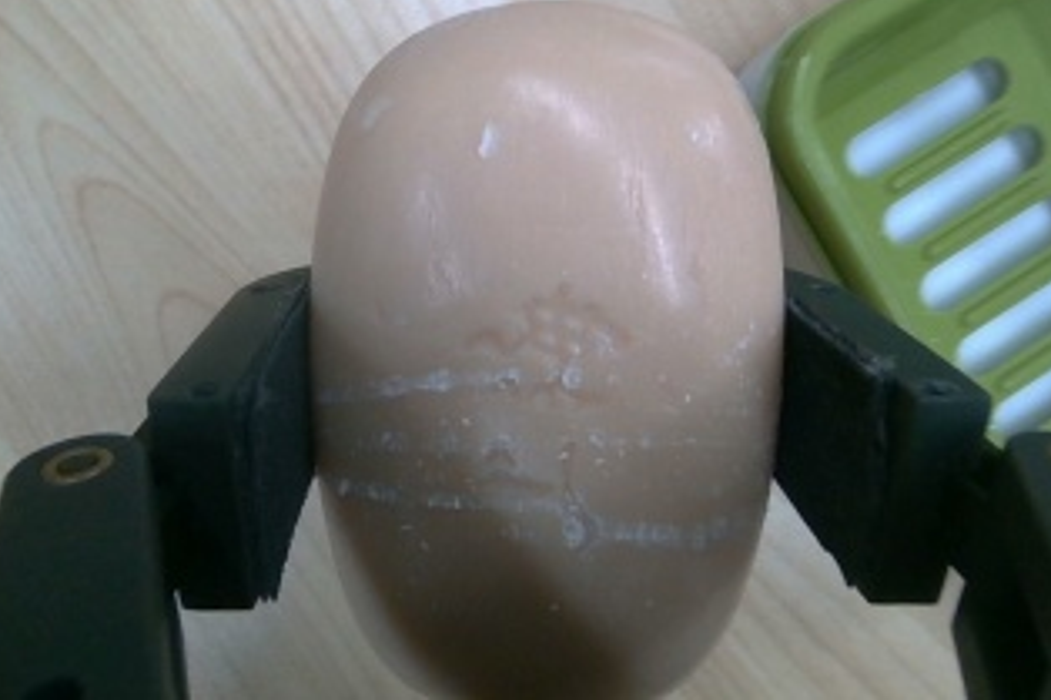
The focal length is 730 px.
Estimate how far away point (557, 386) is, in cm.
7.7
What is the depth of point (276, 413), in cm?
7.6
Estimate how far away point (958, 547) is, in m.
0.07
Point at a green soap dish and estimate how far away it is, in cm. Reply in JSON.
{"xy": [982, 102], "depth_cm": 16.4}
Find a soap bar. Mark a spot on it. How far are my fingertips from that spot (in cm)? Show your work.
Where the fingertips would meet: pixel (551, 353), depth ≈ 11.2 cm
Soap bar: pixel (547, 333), depth ≈ 7.6 cm
Forward = object depth − fingertip depth = 7.6 − 11.2 = -3.6 cm
Right of the fingertips ≈ -0.3 cm
Down from the fingertips ≈ -0.5 cm
Total distance = √(forward² + right² + down²) = √((-3.6)² + (-0.3)² + (-0.5)²) = 3.6 cm
